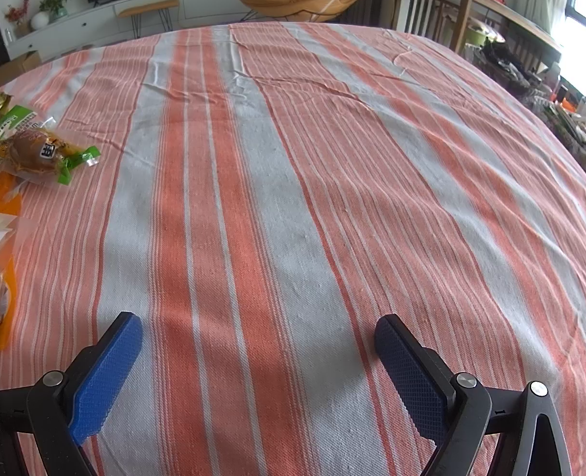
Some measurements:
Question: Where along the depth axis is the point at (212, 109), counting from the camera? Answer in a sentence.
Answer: The range from the camera to the point at (212, 109) is 20.6 centimeters.

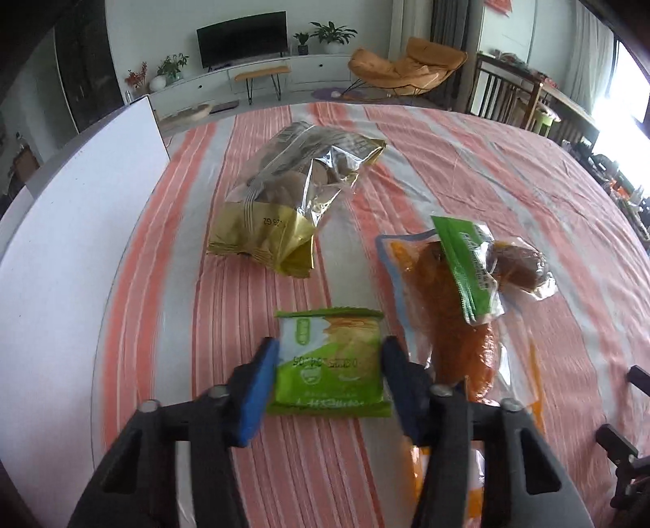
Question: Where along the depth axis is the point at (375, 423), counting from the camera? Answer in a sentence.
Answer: The range from the camera to the point at (375, 423) is 10.5 centimeters.

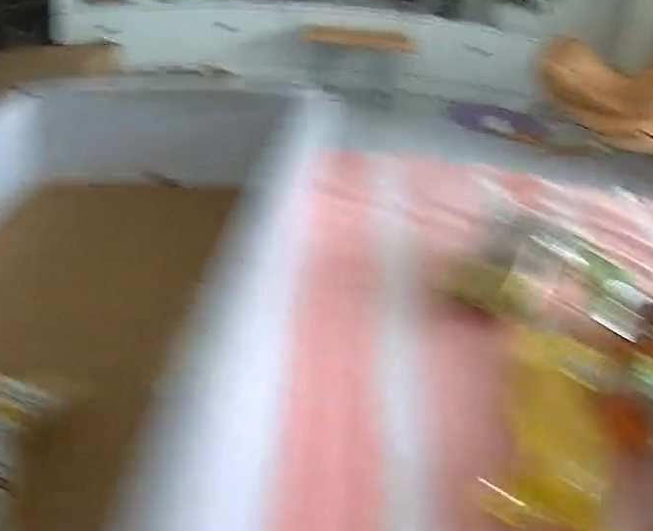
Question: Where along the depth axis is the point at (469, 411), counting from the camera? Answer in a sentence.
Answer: The range from the camera to the point at (469, 411) is 34.3 centimeters.

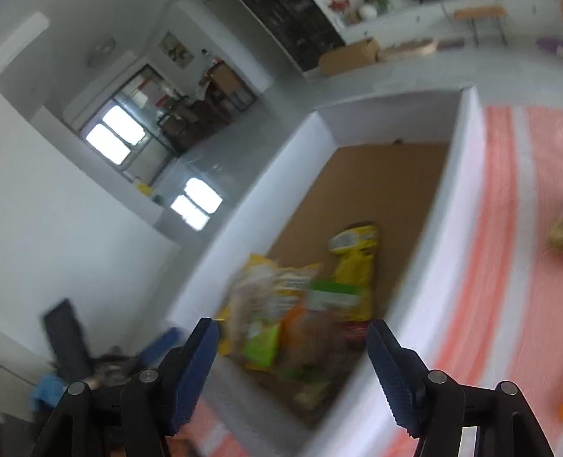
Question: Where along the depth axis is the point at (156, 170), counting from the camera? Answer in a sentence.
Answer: The range from the camera to the point at (156, 170) is 438.4 centimeters.

